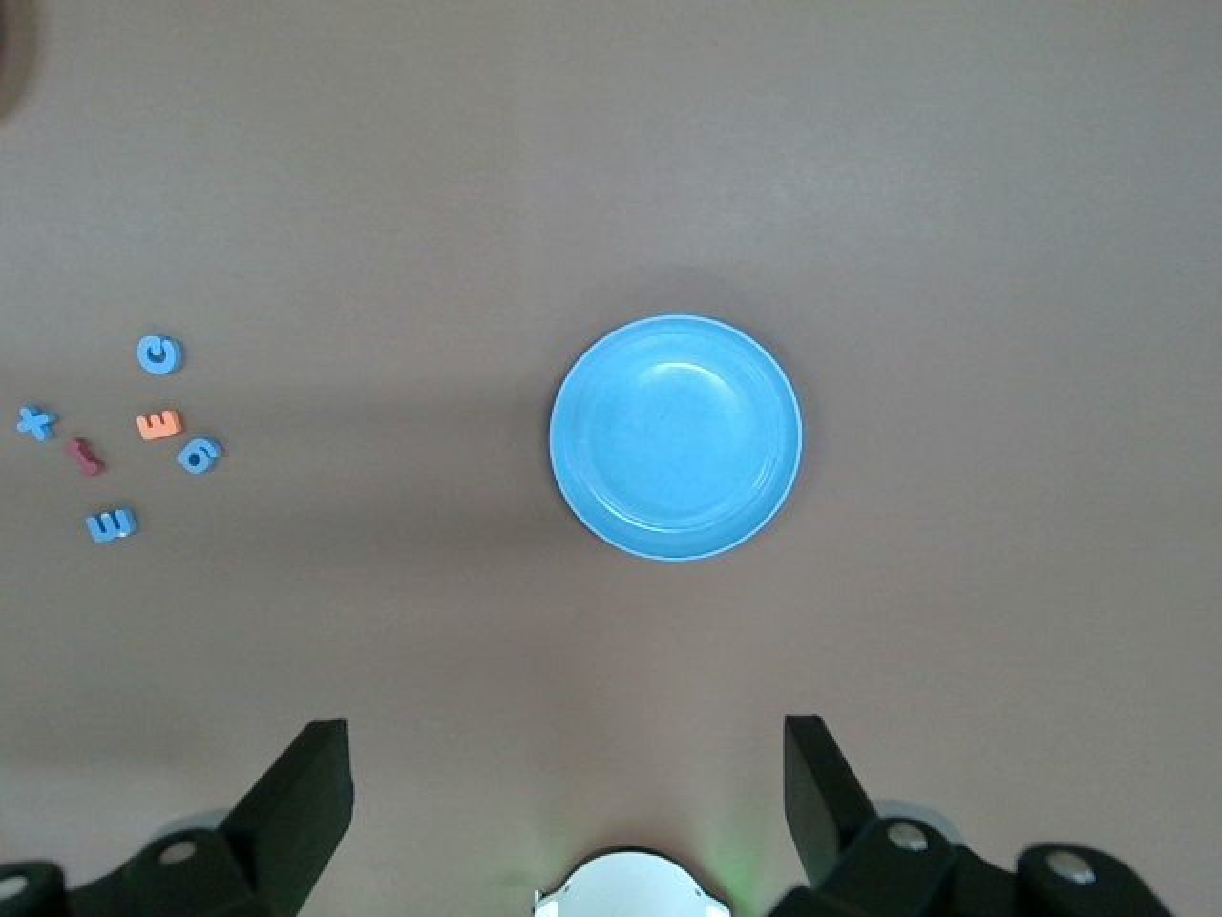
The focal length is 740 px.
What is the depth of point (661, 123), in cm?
54.8
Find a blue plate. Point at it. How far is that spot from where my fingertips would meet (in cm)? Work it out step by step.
Where the fingertips would meet: at (566, 730), depth ≈ 16.4 cm
Blue plate: at (676, 419), depth ≈ 59.6 cm
Ahead = object depth − fingertip depth = 59.6 − 16.4 = 43.2 cm
Right of the fingertips ≈ 6.0 cm
Down from the fingertips ≈ -9.4 cm
Distance = √(ahead² + right² + down²) = √(43.2² + 6.0² + (-9.4)²) = 44.6 cm
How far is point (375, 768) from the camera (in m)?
0.692
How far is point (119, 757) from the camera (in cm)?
70.0
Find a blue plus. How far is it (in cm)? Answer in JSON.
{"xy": [35, 421], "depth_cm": 61.5}
